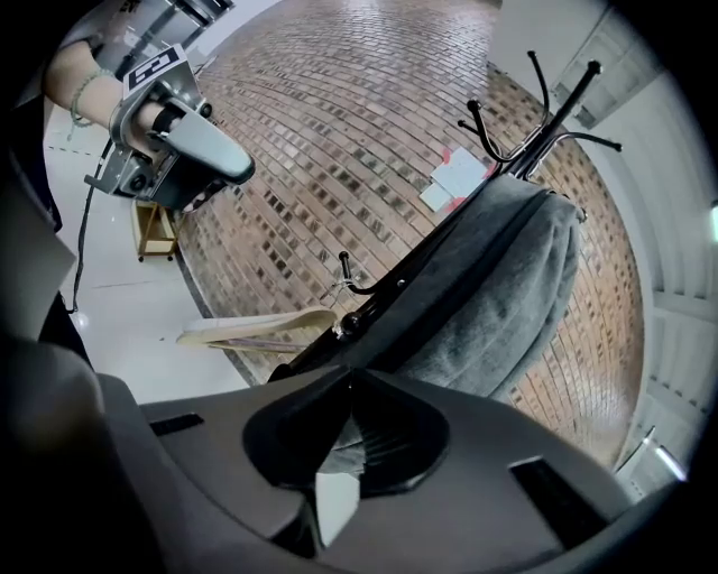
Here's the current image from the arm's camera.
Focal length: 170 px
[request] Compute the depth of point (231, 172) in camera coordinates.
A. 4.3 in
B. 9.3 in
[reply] A
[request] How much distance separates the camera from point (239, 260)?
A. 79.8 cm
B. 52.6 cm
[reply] A
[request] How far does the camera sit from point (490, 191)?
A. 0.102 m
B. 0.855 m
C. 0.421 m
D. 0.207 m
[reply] A
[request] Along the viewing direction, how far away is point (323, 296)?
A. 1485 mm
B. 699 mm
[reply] B
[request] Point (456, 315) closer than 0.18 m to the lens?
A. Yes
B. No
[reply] A
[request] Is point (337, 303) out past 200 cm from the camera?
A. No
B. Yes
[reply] A
